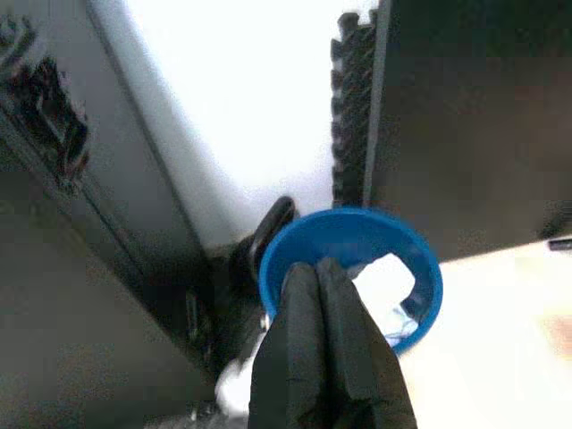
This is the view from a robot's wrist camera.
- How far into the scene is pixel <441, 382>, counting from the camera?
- 0.770m
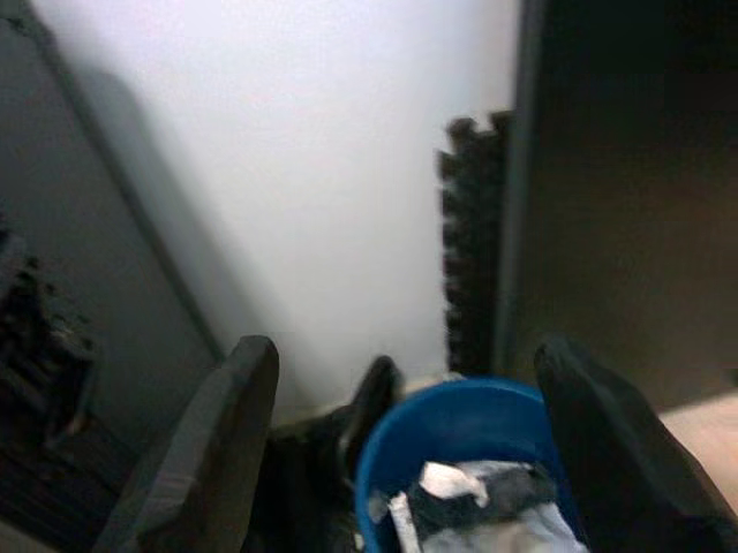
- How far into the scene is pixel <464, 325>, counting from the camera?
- 0.813m
